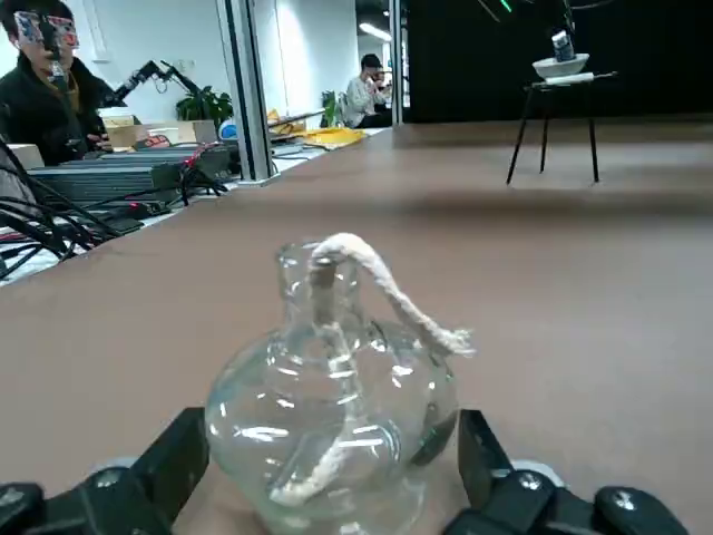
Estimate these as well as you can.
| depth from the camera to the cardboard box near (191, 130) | 129.1 cm |
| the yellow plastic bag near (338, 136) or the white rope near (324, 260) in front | the white rope |
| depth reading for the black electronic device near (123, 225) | 50.0 cm |
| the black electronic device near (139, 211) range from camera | 56.5 cm |
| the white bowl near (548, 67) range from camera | 54.4 cm |
